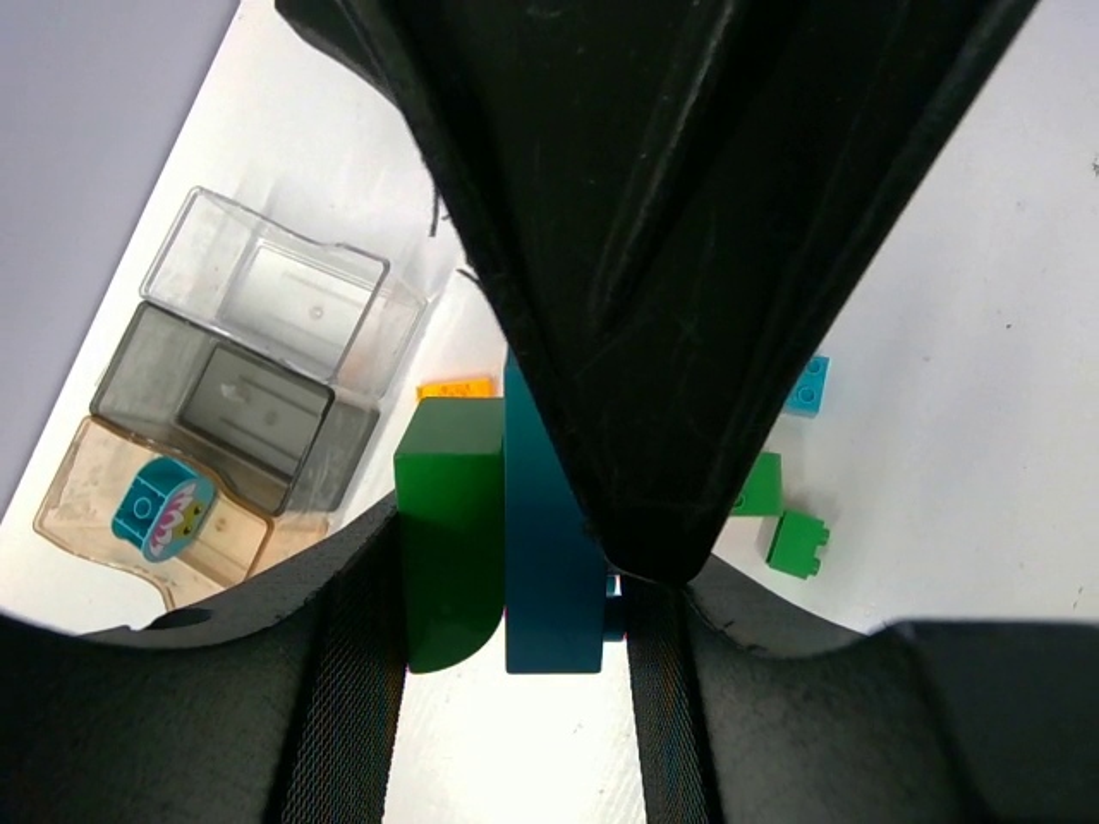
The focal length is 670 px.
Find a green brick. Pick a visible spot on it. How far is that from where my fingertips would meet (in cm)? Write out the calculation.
Where the fingertips would meet: at (520, 496), depth ≈ 14.9 cm
Green brick: at (449, 462), depth ≈ 11.8 cm
Forward = object depth - fingertip depth = 11.8 - 14.9 = -3.1 cm
Right of the fingertips ≈ -1.1 cm
Down from the fingertips ≈ -1.0 cm
Straight-line distance = √(forward² + right² + down²) = √((-3.1)² + (-1.1)² + (-1.0)²) = 3.4 cm
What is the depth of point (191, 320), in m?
0.422
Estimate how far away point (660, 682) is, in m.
0.086
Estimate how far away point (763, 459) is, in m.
0.329
